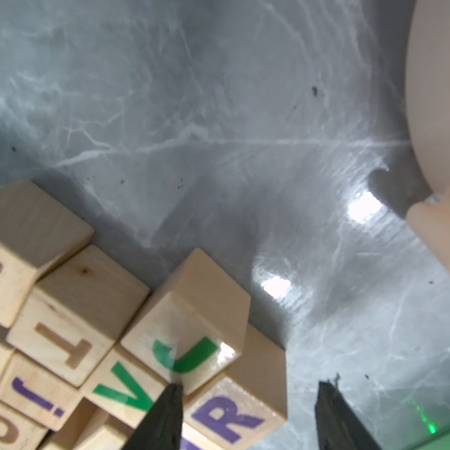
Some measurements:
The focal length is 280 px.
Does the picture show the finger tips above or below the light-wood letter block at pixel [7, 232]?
The finger tips appear below the light-wood letter block at pixel [7, 232] in the picture.
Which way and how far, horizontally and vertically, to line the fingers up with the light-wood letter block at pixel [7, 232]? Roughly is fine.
That's 3 inches left and 2 inches up.
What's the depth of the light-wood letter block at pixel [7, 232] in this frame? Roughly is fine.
It's roughly 3 inches from the lens.
